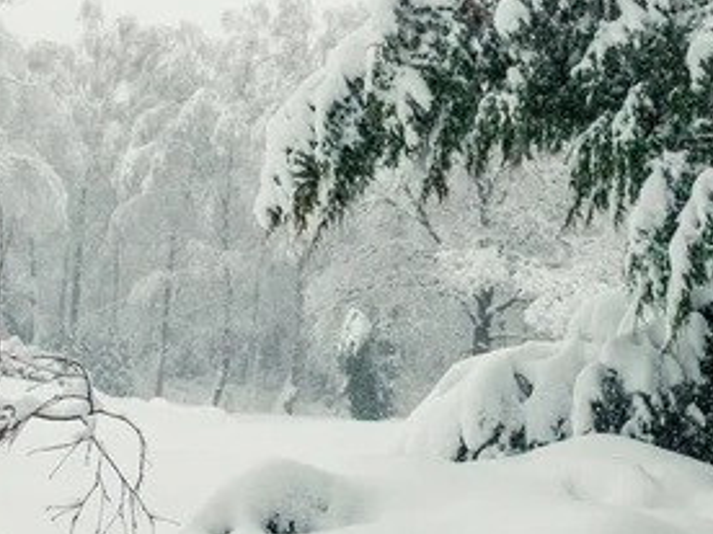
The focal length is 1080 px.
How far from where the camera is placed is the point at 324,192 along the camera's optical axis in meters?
5.20

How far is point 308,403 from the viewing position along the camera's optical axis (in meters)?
32.9

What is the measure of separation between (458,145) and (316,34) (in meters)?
26.0

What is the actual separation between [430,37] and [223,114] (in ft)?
77.0

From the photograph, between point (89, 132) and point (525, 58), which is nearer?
point (525, 58)

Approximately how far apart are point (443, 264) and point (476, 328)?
1588mm

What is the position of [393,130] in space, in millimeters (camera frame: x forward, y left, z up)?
(5099, -179, 645)

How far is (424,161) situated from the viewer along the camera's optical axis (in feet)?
17.8

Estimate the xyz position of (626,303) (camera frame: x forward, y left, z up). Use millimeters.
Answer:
(6094, -1542, -206)

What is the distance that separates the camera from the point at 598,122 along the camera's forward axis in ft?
16.9

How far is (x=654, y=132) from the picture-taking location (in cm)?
513

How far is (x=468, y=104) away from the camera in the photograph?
519 cm

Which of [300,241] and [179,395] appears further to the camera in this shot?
[179,395]

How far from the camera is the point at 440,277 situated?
21641mm

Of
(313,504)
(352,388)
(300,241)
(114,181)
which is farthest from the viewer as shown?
(114,181)

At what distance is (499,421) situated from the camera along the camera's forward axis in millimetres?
5820

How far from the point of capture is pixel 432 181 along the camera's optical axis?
556 cm

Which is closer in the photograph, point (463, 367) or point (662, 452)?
point (662, 452)

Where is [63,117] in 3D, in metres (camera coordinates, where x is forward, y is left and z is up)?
(31.64, 8.39, 4.30)

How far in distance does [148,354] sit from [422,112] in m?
31.1

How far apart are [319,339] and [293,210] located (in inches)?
816

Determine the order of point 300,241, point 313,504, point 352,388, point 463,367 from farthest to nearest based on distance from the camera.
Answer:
point 352,388, point 463,367, point 300,241, point 313,504

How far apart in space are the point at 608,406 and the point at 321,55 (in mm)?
25366
